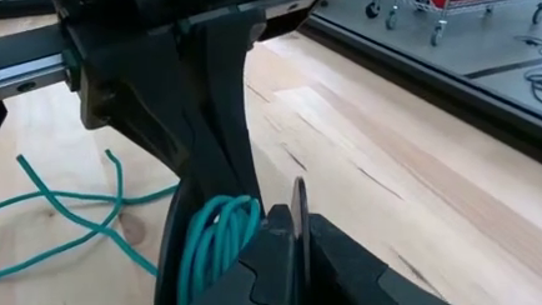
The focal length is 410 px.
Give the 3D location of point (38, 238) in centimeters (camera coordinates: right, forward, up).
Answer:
(-9.8, 16.5, -3.6)

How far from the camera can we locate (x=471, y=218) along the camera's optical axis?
0.185 m

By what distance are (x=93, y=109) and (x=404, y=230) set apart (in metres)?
0.136

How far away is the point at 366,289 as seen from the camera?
0.065 metres

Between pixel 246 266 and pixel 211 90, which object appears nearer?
pixel 246 266

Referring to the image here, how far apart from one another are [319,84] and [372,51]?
0.240ft

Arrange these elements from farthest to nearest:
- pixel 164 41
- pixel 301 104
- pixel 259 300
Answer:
1. pixel 301 104
2. pixel 164 41
3. pixel 259 300

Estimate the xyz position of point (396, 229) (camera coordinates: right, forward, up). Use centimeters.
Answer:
(5.5, 17.8, -3.4)

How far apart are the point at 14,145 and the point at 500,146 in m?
0.272

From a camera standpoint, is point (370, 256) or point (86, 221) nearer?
point (370, 256)

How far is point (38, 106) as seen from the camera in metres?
0.250

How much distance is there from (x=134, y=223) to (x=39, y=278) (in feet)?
0.137

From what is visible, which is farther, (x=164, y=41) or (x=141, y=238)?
(x=141, y=238)

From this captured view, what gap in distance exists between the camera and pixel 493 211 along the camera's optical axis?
0.619ft

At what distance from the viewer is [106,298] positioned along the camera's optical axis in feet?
0.472

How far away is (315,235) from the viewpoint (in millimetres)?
88

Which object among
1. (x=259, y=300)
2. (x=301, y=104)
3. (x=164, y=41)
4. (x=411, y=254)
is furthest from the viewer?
(x=301, y=104)

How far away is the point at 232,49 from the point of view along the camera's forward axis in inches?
5.70

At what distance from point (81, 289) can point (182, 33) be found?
10.0 centimetres

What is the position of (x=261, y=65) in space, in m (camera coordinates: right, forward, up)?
(-0.008, 0.311, 0.067)

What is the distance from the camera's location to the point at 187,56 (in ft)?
0.456

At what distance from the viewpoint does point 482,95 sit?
0.269 meters

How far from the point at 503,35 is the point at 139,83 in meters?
2.925
